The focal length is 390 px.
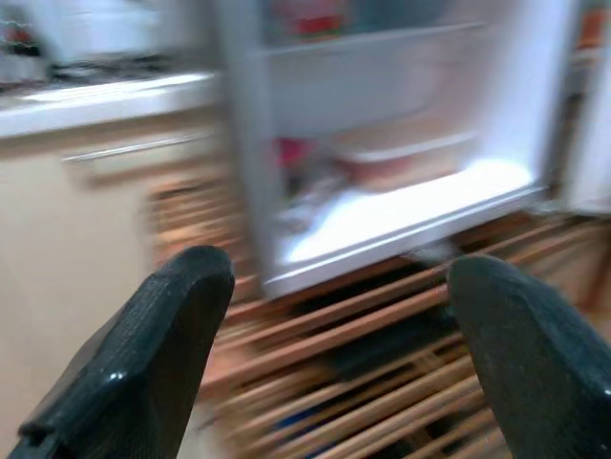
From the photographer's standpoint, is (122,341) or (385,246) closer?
(122,341)

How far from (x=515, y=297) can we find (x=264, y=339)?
31.1cm

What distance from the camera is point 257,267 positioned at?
1.234ft

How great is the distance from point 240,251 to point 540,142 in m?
0.39

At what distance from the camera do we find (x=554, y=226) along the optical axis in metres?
0.49

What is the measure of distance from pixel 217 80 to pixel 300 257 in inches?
7.47

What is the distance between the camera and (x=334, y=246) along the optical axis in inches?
16.35

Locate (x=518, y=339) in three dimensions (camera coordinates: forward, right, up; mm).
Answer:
(72, 39, -21)

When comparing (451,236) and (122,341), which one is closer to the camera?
(122,341)

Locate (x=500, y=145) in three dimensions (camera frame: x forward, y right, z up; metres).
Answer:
(0.527, 0.263, 0.114)

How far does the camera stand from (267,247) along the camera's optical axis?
1.227ft

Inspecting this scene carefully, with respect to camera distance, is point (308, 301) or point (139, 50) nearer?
point (308, 301)

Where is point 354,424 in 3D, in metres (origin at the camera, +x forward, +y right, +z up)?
(0.492, 0.059, -0.248)

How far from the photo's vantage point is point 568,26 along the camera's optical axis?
1.362 feet

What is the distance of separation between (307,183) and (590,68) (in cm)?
33.5

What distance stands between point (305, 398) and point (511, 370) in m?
0.48

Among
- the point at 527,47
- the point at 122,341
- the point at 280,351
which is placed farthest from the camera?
the point at 527,47

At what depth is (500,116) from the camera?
1.691 ft

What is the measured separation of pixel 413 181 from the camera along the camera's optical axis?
0.52m

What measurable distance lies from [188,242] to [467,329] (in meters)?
0.48

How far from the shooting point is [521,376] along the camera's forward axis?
0.07 metres

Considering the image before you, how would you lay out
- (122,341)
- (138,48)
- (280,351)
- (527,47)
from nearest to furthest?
1. (122,341)
2. (280,351)
3. (527,47)
4. (138,48)

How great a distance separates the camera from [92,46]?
0.86 metres
